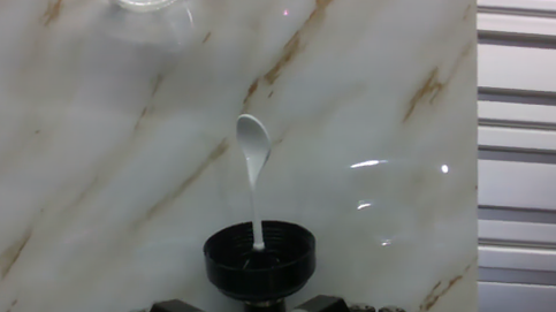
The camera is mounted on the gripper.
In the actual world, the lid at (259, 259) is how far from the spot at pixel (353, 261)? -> About 7.8 centimeters
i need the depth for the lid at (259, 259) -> About 29.3 centimeters
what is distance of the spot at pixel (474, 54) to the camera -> About 36.4 centimeters
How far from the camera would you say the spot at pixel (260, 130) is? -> About 28.0 centimeters
